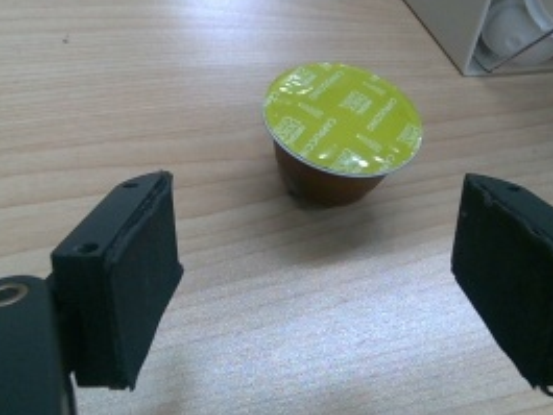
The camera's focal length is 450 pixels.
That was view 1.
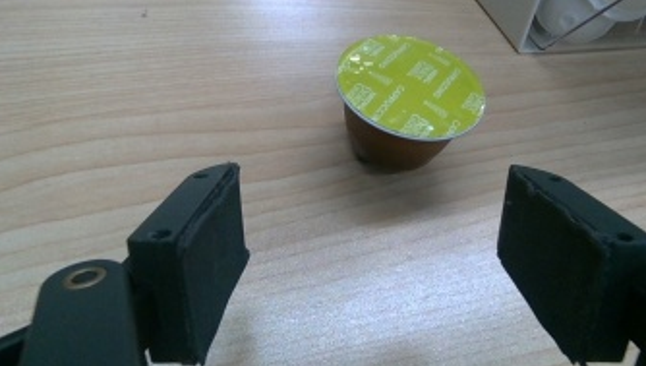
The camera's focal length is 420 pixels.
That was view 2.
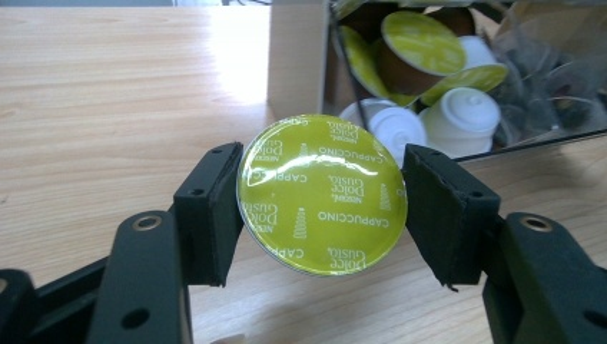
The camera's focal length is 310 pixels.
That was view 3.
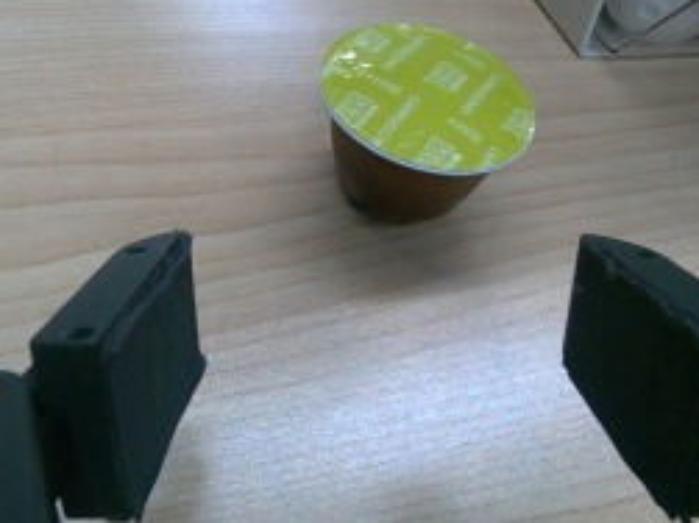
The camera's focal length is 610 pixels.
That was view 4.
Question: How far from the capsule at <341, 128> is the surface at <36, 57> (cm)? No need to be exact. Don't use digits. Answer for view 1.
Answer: Fifteen centimetres.

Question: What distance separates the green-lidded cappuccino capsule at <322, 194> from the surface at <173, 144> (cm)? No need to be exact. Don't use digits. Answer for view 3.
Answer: Nineteen centimetres.

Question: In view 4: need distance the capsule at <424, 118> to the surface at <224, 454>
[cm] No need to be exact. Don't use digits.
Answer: Nine centimetres.

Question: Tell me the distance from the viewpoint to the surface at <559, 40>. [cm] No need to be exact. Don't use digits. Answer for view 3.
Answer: Twenty-seven centimetres.

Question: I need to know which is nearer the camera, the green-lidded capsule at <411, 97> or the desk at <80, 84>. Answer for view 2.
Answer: The green-lidded capsule.

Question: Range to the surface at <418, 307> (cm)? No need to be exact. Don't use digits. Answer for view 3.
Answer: Eighteen centimetres.

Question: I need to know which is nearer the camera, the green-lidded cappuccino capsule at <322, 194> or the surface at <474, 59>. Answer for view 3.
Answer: The green-lidded cappuccino capsule at <322, 194>.

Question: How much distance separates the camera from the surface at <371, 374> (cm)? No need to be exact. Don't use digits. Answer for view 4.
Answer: Fourteen centimetres.

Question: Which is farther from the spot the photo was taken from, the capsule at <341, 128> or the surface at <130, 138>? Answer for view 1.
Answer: The surface at <130, 138>.

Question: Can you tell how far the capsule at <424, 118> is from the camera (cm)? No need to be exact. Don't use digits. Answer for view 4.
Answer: Fourteen centimetres.

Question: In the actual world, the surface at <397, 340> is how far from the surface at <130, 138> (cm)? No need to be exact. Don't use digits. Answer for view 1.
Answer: Twelve centimetres.

